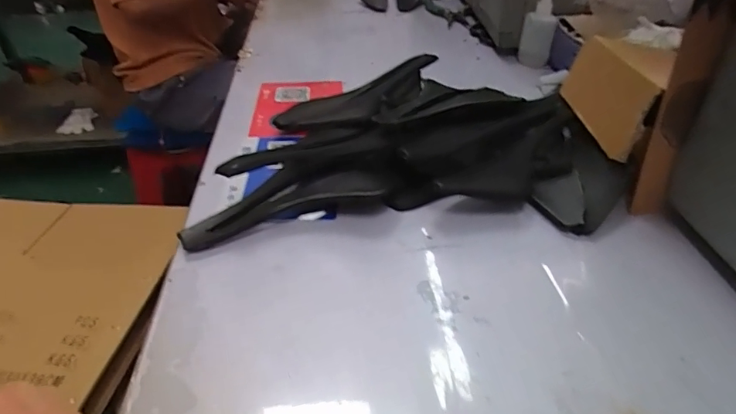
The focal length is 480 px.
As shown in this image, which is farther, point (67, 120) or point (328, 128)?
point (67, 120)

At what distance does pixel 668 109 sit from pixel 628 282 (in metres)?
0.158

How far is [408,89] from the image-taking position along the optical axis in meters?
0.613

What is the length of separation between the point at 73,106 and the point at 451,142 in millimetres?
2088

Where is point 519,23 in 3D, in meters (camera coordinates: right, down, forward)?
(0.237, -0.286, 0.741)

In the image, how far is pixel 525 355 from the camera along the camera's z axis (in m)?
0.344

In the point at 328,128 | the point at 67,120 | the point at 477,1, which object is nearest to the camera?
the point at 328,128

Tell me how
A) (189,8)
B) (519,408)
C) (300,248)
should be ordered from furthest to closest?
(189,8) > (300,248) > (519,408)

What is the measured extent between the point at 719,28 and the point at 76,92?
93.86 inches

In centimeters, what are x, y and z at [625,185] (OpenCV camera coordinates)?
(24.6, -2.0, 45.3)

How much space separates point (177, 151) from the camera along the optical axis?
4.126 ft

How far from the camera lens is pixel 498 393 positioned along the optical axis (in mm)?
320

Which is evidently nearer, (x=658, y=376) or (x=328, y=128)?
(x=658, y=376)

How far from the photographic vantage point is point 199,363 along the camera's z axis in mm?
340

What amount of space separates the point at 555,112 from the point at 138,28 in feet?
2.997

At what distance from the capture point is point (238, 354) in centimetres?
34.8

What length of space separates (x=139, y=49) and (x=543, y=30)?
34.58 inches

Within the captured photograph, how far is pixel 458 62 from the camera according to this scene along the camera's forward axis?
0.744 metres

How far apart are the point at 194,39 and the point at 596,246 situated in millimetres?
1003

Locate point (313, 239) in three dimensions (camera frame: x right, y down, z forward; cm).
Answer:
(-5.1, 3.0, 44.1)

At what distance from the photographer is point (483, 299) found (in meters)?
0.386

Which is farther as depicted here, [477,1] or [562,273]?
[477,1]

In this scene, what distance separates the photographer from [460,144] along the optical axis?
1.657 feet
